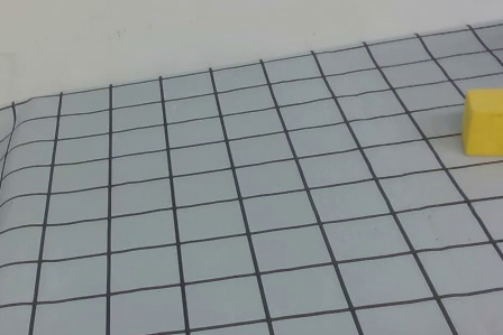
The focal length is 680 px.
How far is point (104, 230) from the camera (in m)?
0.551
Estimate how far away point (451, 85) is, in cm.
65.3
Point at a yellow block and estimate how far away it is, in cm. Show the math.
Pixel: (491, 121)
Edges: (491, 89), (491, 155)
Span in pixels = 155 - 89 = 66 px
Actual span ≈ 5.3 cm
Distance = focal length · actual span / span in pixels = 680 · 5.3 / 66 = 54.6 cm
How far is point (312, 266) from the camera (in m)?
0.484
